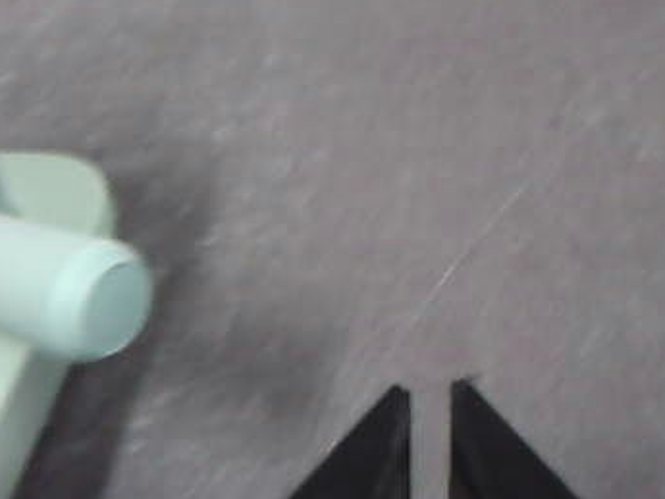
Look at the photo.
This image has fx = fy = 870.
* **more distant of pixel x=220, y=12 / pixel x=550, y=103:** Pixel x=220, y=12
* **depth at pixel x=461, y=315:** 14.4 inches
* **pixel x=299, y=168 depth:** 18.2 inches
* **pixel x=151, y=230 depth (from camera):** 17.1 inches
* **farther from viewpoint pixel x=640, y=293 vs pixel x=399, y=22:** Pixel x=399, y=22
